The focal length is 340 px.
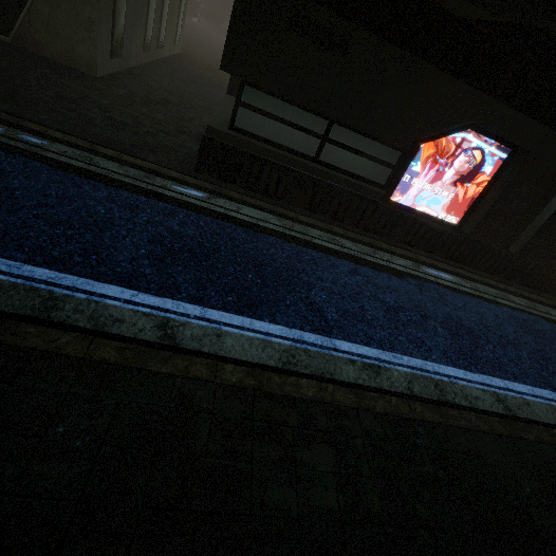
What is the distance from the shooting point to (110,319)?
12.2 feet

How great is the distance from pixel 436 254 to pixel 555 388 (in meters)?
4.12

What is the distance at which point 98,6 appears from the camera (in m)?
9.49

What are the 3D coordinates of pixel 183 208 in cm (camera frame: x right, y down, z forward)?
(-168, -122, 620)

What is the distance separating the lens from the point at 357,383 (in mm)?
4266

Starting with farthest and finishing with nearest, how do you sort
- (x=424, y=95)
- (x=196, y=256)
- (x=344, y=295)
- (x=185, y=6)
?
(x=185, y=6) → (x=424, y=95) → (x=344, y=295) → (x=196, y=256)

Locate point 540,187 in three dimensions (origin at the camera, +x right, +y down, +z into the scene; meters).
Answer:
(6.22, -2.13, 7.85)

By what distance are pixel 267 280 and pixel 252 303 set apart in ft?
2.30

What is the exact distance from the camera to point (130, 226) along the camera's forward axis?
521 cm

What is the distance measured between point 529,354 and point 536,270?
3991 millimetres

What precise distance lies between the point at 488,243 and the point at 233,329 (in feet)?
25.4

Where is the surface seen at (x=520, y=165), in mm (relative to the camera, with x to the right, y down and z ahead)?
(5415, -2502, 7443)

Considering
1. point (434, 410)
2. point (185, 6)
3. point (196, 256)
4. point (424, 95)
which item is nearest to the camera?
point (434, 410)

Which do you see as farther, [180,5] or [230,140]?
[180,5]

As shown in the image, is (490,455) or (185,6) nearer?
(490,455)

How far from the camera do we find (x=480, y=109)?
273 inches

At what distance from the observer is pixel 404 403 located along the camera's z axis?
4187 mm

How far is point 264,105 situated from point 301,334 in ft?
16.6

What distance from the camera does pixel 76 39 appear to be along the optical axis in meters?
9.88

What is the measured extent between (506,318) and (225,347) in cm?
681

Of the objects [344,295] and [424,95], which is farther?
[424,95]

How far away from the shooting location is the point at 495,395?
16.4ft

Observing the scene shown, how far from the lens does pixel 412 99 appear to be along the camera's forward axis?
6819 mm
